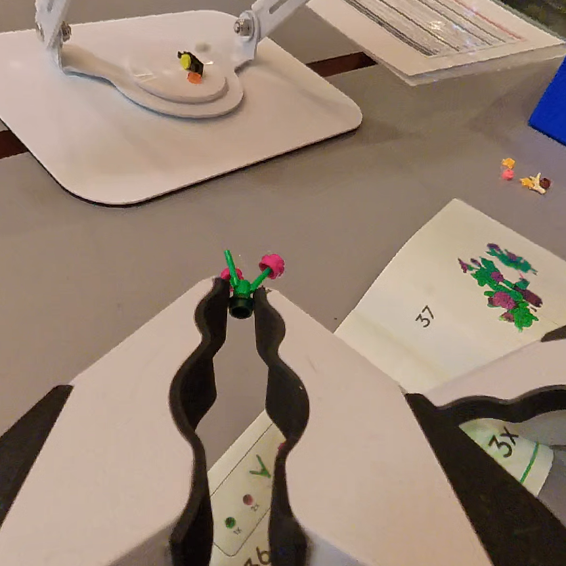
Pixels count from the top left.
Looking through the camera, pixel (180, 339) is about 4 inches away.
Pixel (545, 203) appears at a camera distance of 15 inches.
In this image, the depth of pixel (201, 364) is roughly 4 inches.
